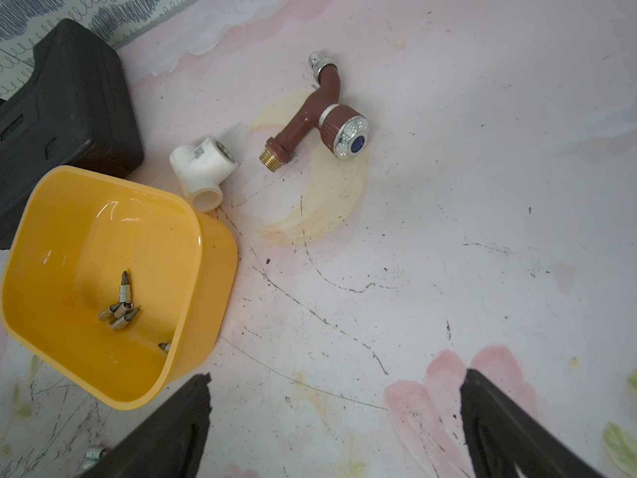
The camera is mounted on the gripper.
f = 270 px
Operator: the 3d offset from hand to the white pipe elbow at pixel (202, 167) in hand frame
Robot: Left: 12.8 centimetres, up: 2.5 centimetres, forward: 19.5 centimetres
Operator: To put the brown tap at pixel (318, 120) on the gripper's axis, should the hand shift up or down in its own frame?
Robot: Up
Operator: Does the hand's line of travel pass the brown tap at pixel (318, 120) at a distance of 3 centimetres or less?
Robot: No
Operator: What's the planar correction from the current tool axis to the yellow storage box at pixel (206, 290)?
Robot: Left: 10.4 centimetres, down: 4.8 centimetres
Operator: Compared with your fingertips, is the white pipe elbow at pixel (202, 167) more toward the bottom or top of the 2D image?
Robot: Top
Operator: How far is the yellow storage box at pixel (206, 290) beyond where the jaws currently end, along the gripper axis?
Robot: Roughly 11.2 centimetres
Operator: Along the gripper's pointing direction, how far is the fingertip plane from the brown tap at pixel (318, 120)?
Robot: Roughly 19.3 centimetres
